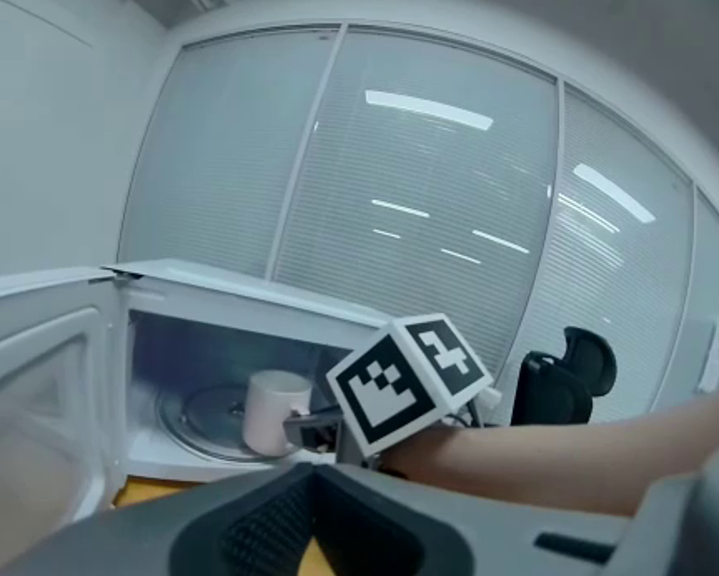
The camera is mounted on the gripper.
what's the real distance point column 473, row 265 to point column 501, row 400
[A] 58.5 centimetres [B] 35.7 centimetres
A
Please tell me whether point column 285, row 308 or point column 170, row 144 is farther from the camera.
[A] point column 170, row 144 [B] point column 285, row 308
A
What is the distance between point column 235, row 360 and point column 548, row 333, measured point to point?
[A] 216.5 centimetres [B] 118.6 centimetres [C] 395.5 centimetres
B
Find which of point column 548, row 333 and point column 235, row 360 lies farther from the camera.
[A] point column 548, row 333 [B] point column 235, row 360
A
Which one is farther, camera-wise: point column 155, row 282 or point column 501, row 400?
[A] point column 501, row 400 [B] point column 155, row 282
A
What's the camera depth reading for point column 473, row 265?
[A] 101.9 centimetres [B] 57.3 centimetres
A
